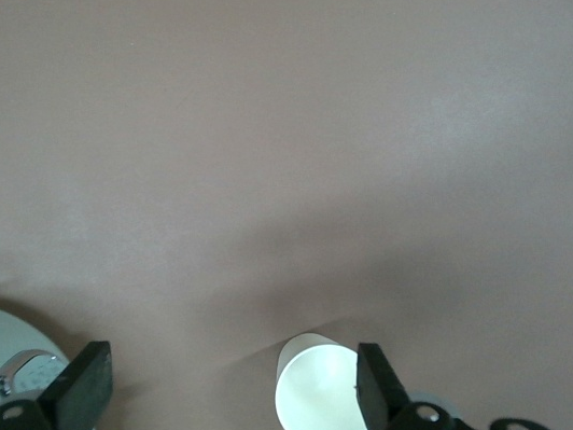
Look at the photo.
Based on the wrist camera, what up or down move of the end effector aligns it with the white cup seen at [318, 411] in meters?
Down 0.096 meters.

What side-to-side motion aligns the claw with the white cup seen at [318, 411] in meters?
Right 0.052 meters.

If the gripper moves 0.056 meters in the direction it points, is it still short of the white cup seen at [318, 411], or not? (yes/no)
Yes.

